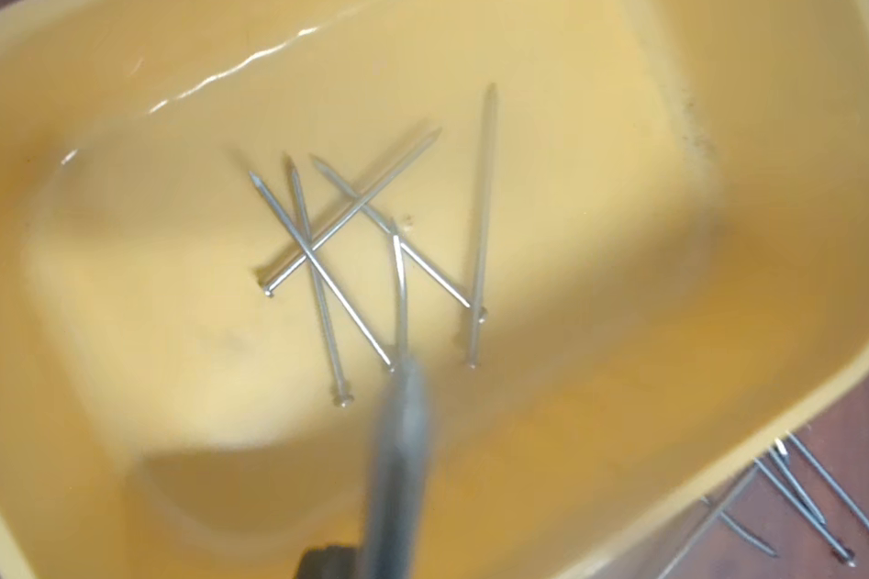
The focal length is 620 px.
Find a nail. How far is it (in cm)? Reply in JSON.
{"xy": [275, 278], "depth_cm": 19.8}
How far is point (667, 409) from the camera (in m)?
0.174
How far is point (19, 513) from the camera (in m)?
0.133
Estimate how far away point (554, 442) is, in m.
0.183
